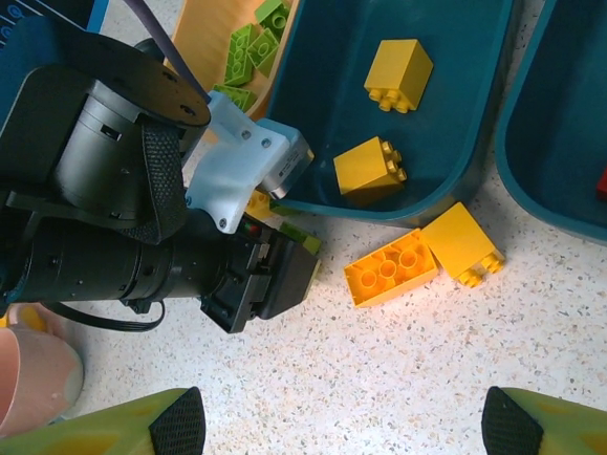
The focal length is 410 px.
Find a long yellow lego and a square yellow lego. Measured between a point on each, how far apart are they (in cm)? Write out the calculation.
Long yellow lego: at (402, 266), depth ~ 27.8 cm
Square yellow lego: at (402, 68), depth ~ 29.1 cm
Offset across the image ~ 14.1 cm
Depth offset = 29.1 - 27.8 = 1.3 cm
Distance = sqrt(offset across the image**2 + depth offset**2) = sqrt(14.1**2 + 1.3**2) = 14.2 cm
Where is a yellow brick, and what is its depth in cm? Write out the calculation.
Location: (369, 173)
Edge pixels: (339, 185), (401, 157)
Size in pixels = sqrt((401 - 339)**2 + (185 - 157)**2) = 68 px
True size ~ 5.0 cm
Depth = focal length * true size / size in pixels = 410 * 5.0 / 68 = 30.1 cm
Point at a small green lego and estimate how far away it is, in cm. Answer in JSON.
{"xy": [238, 65], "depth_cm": 42.9}
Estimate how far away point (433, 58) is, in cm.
31.7
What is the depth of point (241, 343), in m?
0.365
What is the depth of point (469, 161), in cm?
21.8
